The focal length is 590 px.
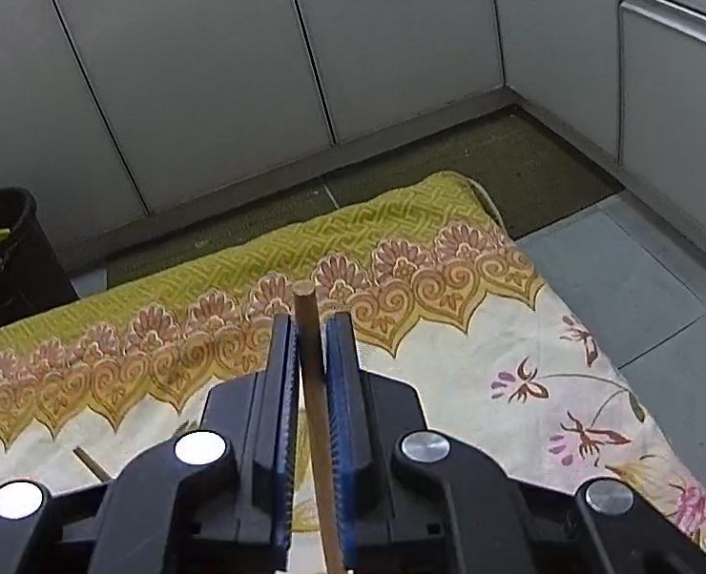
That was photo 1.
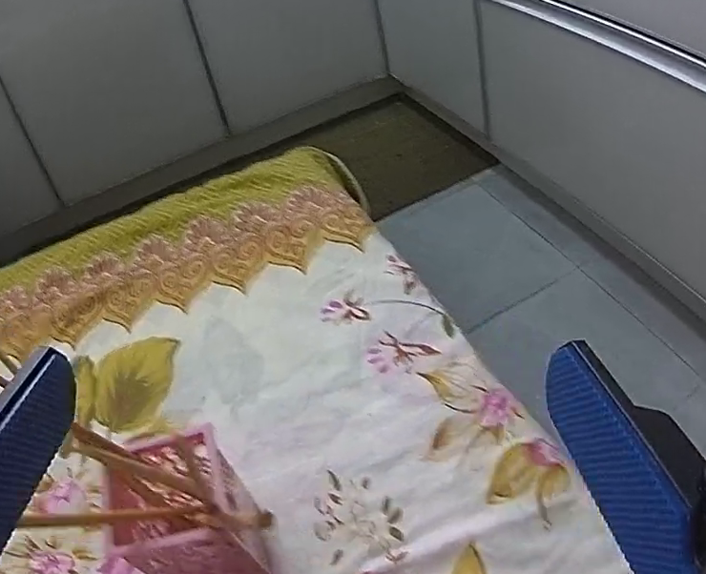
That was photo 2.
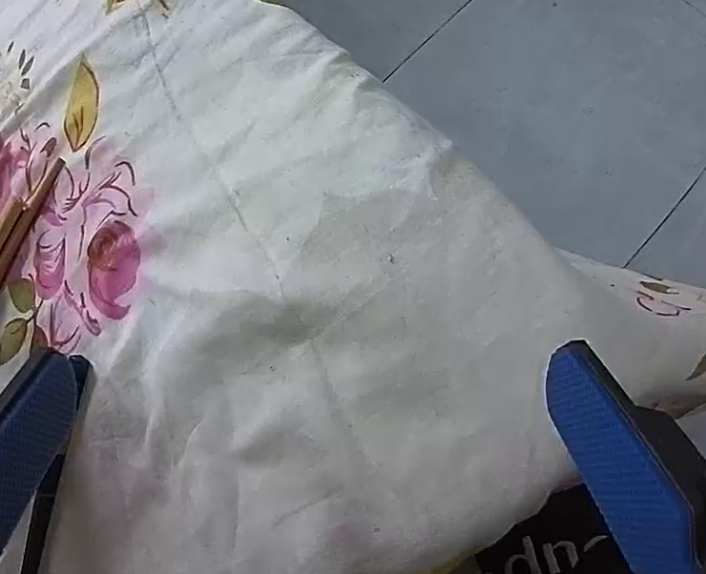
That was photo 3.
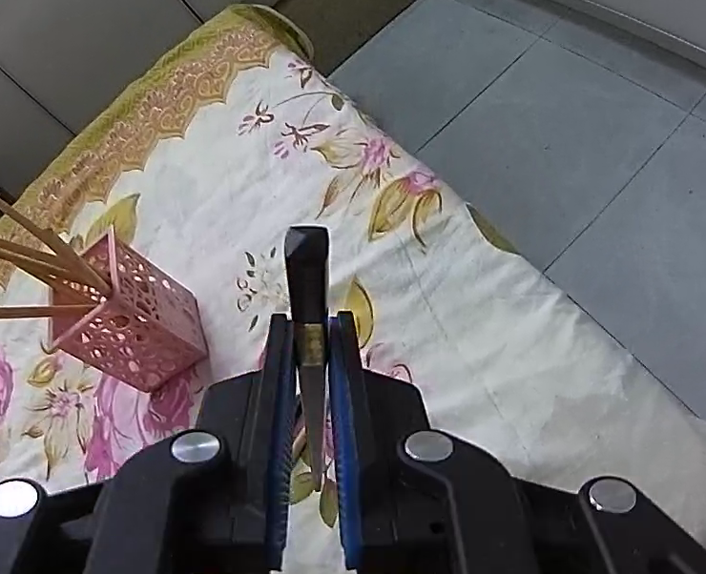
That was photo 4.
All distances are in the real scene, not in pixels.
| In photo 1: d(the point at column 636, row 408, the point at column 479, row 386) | 0.120 meters |
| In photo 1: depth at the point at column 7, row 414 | 0.481 meters |
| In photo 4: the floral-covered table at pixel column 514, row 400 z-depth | 0.305 meters |
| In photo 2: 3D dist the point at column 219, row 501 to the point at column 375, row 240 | 0.329 meters |
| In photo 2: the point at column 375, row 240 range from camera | 0.574 meters |
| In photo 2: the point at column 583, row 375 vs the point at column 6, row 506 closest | the point at column 6, row 506 |
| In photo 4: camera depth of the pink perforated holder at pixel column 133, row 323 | 0.387 meters |
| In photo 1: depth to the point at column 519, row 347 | 0.444 meters |
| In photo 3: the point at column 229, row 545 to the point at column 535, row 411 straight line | 0.104 meters |
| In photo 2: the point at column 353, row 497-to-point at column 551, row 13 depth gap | 0.319 meters |
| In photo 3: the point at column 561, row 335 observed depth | 0.163 meters |
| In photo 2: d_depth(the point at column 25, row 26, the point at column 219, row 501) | 0.576 meters |
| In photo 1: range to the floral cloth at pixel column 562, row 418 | 0.393 meters |
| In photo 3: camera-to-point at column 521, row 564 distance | 0.370 meters |
